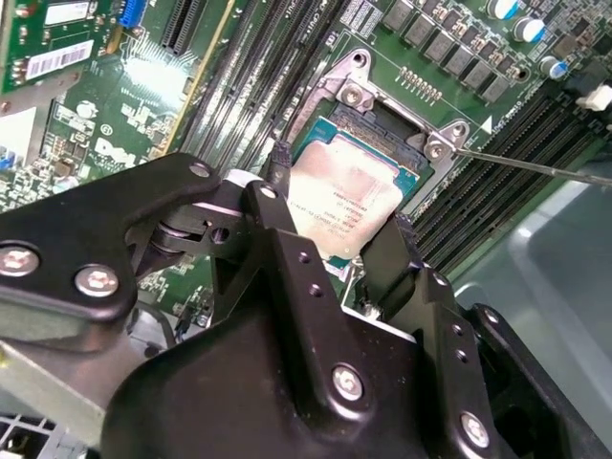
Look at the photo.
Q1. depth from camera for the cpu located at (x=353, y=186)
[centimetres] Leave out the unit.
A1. 14.1

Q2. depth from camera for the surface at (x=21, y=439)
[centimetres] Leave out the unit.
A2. 21.2

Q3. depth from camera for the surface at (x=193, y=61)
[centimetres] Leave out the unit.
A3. 15.9

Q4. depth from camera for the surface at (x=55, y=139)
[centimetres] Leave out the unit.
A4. 18.0

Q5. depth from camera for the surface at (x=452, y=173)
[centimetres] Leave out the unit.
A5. 18.3

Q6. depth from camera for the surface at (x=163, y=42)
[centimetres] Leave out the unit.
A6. 14.6

